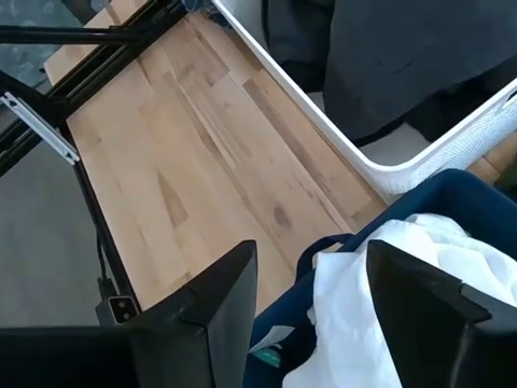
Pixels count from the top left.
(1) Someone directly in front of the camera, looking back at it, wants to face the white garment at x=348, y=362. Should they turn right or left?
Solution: Left
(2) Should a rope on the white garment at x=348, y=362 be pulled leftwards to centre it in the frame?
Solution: Yes
